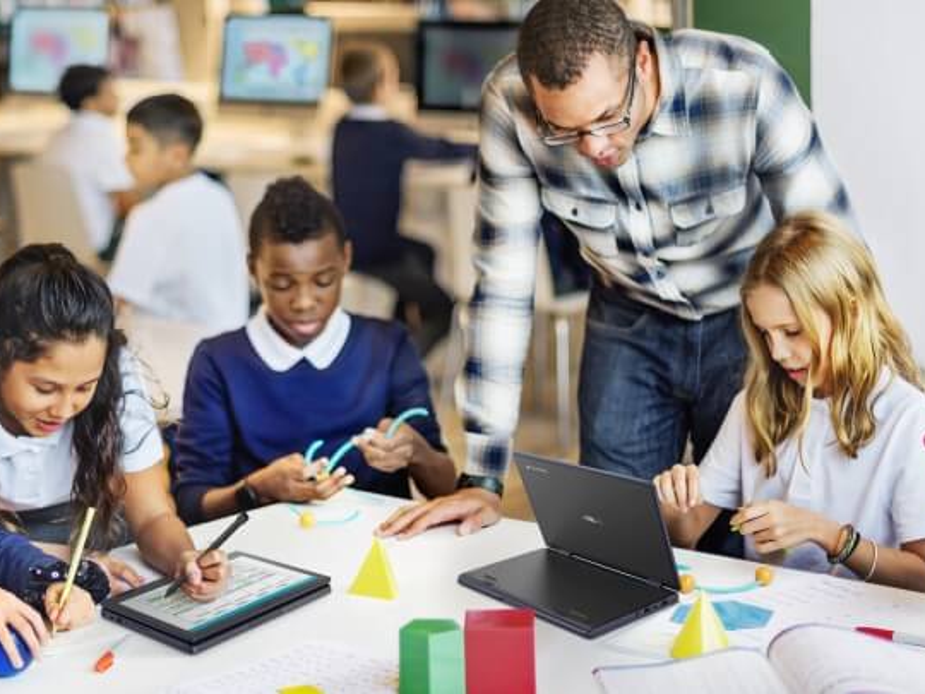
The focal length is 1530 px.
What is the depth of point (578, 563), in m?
1.827
